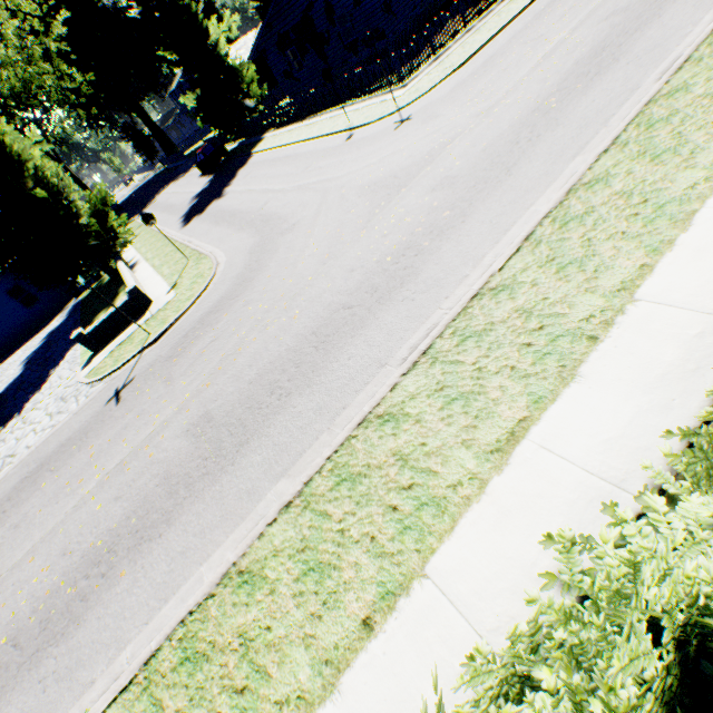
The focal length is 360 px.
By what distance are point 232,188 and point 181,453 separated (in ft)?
63.7

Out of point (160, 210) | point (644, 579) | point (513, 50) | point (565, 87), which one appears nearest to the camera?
point (644, 579)

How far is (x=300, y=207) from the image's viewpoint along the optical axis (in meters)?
13.0

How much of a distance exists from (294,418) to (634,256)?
5.46 meters

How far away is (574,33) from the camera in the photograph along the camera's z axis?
10.9 meters

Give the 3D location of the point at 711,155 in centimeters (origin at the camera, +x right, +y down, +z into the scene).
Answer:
(515, -292, 517)

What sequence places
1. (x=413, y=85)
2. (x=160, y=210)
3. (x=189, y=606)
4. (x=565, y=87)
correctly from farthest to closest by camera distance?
(x=160, y=210), (x=413, y=85), (x=565, y=87), (x=189, y=606)

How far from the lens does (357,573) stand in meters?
3.86

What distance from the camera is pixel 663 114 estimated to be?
629 cm

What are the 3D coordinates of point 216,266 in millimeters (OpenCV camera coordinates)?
(-5175, -3319, 13195)

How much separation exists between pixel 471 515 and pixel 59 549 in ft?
25.9

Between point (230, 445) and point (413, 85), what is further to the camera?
point (413, 85)

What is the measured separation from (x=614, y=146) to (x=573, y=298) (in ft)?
12.4

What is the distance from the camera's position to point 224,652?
4012 mm

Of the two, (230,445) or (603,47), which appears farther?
(603,47)

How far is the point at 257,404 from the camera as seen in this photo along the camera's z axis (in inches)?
267

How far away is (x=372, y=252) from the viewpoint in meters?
8.37

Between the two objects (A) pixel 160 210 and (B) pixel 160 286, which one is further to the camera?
(A) pixel 160 210

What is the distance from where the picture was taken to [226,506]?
218 inches

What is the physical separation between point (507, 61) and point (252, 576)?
53.8 ft

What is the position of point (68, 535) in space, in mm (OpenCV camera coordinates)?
(-5686, 3531, 7039)

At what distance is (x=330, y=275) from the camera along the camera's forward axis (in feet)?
28.3

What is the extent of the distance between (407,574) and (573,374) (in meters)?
2.86
